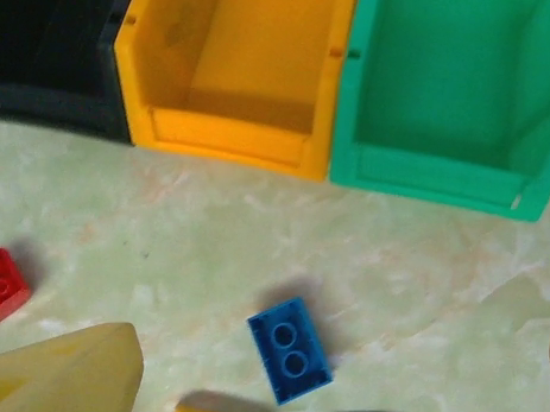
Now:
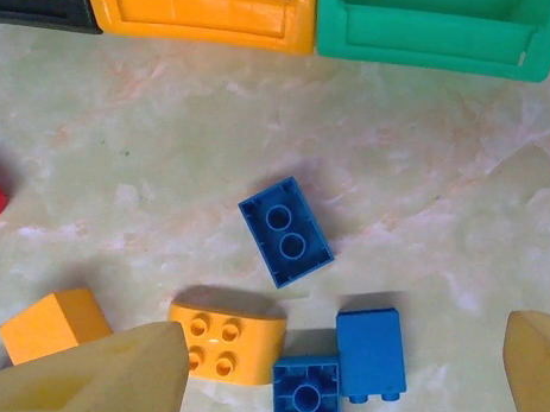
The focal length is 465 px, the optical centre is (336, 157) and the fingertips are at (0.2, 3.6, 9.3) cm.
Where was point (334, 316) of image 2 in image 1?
out of view
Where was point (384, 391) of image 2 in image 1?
out of view
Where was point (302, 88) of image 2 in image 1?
[313, 205]
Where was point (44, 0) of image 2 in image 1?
[86, 114]
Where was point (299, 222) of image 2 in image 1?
[302, 340]
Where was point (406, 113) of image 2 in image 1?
[408, 237]
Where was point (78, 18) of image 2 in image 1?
[115, 132]
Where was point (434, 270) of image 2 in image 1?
[426, 392]
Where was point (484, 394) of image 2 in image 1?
out of view
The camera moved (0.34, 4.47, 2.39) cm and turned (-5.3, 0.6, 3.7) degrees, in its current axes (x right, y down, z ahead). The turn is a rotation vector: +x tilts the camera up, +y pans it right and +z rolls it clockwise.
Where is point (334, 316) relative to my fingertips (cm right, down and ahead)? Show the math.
Same point in image 1: out of view, so can't triangulate
Depth by eye ≈ 24.6 cm
Right of the camera = (x - centre x) * depth / focal length = (334 - 336) * 24.6 / 465 = -0.1 cm
Down from the camera = (y - centre y) * depth / focal length = (316 - 157) * 24.6 / 465 = 8.4 cm
Offset = (right, down, depth) - fingertips = (-0.1, 8.4, 24.6) - (0.2, 3.6, 9.3) = (-0.3, 4.8, 15.3) cm
Between the fingers? no
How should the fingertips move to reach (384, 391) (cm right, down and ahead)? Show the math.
Same point in image 1: out of view, so can't triangulate
Depth by eye ≈ 22.4 cm
Right of the camera ≈ 2.4 cm
Down from the camera ≈ 11.4 cm
Offset = (right, down, depth) - fingertips = (2.4, 11.4, 22.4) - (0.2, 3.6, 9.3) = (2.2, 7.8, 13.1) cm
Between the fingers? no
